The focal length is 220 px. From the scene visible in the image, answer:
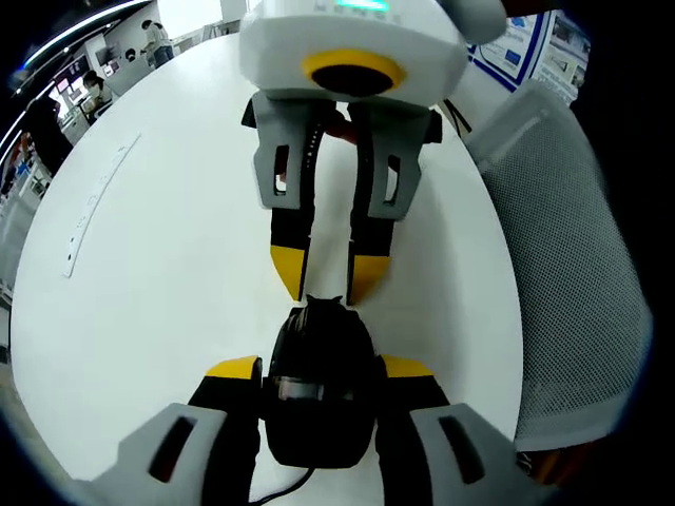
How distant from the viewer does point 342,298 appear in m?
0.16

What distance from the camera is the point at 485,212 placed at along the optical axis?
0.21 metres

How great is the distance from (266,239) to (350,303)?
0.283 ft

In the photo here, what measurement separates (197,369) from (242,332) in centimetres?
5.0

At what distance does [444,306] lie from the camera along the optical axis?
0.533 ft

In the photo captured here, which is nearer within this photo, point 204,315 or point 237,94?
point 204,315

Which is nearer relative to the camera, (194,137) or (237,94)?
(194,137)

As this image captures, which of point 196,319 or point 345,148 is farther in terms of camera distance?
point 345,148

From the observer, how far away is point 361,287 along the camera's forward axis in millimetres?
139

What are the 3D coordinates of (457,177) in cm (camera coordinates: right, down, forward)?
(15.6, -9.7, 22.6)

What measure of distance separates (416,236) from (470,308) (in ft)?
0.27

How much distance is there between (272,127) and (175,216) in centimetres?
15.8

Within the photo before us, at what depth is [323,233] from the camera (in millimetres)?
184

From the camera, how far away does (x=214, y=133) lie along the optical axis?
0.801 ft

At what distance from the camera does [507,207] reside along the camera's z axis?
21.8cm

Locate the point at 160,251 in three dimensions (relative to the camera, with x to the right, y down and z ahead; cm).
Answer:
(-16.2, -0.6, 17.0)

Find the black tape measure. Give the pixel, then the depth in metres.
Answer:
(316, 380), 0.069 metres

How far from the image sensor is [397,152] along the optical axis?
3.93 inches
